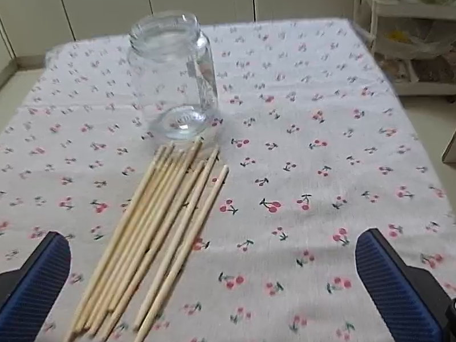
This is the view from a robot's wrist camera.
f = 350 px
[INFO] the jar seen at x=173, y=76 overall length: 134 mm
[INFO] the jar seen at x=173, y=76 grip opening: 80 mm
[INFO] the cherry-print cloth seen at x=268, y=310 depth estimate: 223 mm
